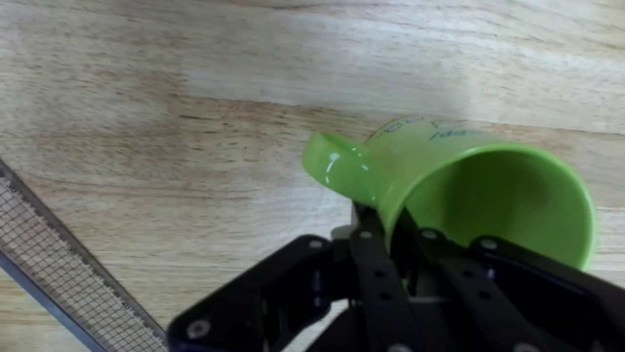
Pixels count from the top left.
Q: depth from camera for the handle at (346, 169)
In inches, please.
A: 6.3 inches.
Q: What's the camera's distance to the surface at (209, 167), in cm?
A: 22.0 centimetres.
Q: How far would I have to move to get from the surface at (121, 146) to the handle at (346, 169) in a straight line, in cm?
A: 13.9 centimetres.
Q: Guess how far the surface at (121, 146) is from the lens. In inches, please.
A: 8.3 inches.
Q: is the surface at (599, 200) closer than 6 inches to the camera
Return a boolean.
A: False
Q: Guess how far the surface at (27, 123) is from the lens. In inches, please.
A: 8.0 inches.
